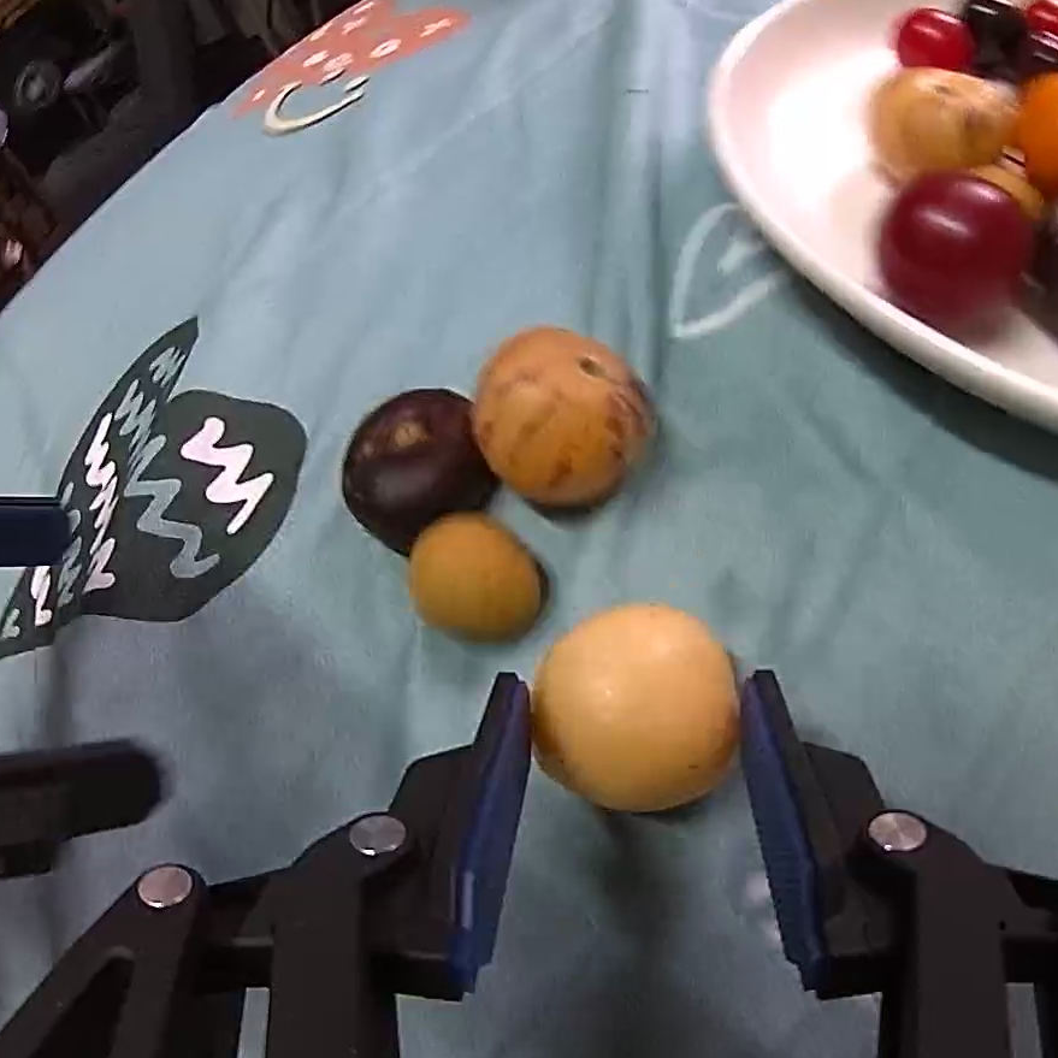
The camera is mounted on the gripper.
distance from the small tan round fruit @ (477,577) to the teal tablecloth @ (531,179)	16.4 centimetres
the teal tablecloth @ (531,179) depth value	24.6 centimetres
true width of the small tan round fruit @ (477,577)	3.2 centimetres
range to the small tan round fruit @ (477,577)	14.9 centimetres
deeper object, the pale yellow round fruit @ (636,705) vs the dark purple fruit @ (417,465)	the dark purple fruit
